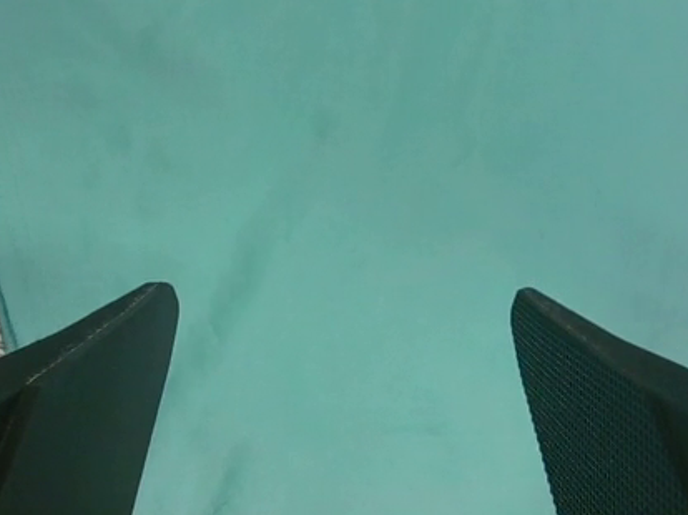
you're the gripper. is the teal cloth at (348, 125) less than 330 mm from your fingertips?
Yes.
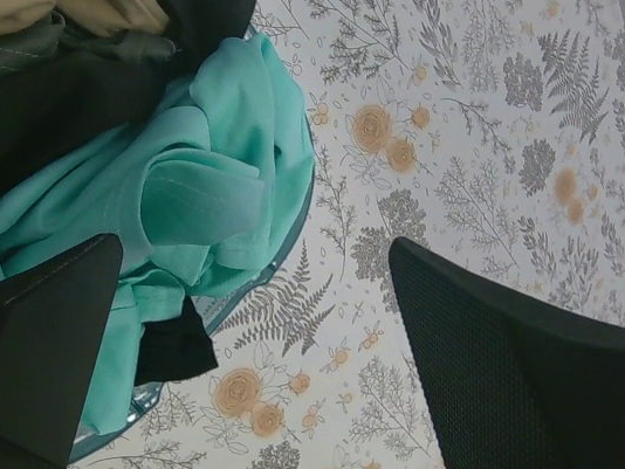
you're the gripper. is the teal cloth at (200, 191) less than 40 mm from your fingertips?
Yes.
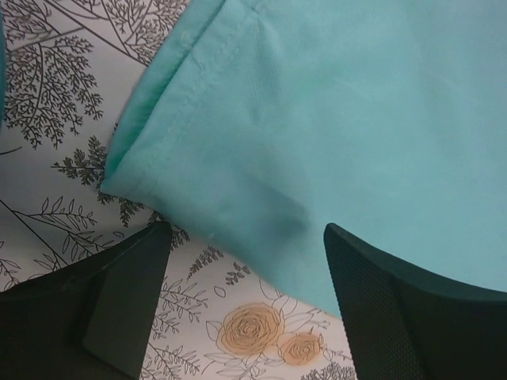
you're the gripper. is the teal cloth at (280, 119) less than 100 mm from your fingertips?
Yes.
